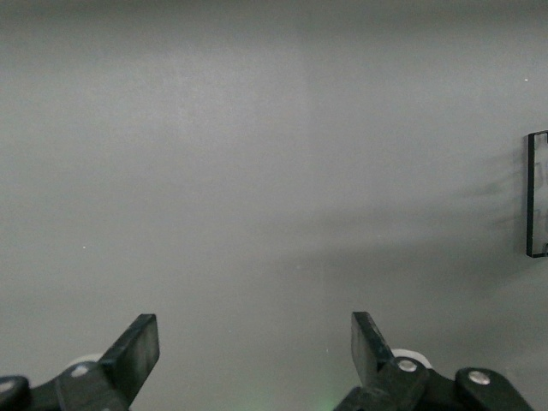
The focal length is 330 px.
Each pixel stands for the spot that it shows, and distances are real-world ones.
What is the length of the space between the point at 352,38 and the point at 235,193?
1.058ft

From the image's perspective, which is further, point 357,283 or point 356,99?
point 357,283

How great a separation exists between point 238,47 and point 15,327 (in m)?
0.668

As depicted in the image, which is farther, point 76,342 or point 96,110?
point 76,342

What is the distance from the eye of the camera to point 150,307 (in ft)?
2.066

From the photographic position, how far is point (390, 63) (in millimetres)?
546

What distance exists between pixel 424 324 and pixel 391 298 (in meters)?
0.087

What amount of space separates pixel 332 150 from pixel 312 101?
8.9 cm

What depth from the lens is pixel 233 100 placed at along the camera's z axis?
55.5 centimetres

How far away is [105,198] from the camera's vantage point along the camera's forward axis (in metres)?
0.587

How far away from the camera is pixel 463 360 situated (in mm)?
657

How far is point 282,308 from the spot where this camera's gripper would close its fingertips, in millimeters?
485

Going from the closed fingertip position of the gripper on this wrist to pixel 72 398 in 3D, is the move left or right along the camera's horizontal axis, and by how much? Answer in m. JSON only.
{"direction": "left", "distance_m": 0.046}

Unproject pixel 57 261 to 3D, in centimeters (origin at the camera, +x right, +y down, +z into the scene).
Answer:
(-40.6, 9.7, 61.0)

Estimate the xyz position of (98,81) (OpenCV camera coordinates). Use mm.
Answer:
(-297, -212, 548)

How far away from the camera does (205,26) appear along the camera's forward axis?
0.533 meters

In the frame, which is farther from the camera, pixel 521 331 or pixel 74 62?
pixel 521 331

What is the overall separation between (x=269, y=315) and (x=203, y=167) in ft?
0.997

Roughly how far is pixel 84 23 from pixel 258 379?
71.0cm

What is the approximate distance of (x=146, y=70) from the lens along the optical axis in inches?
21.45

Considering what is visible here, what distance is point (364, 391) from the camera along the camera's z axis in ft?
0.284

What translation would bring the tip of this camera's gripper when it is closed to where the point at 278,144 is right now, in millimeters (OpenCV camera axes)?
(14, -174, 406)

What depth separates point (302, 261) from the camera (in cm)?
61.3

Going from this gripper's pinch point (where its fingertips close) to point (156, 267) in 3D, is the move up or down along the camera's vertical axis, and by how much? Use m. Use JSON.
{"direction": "down", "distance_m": 0.046}

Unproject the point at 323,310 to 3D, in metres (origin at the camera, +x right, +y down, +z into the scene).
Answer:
(0.089, 0.193, 0.633)
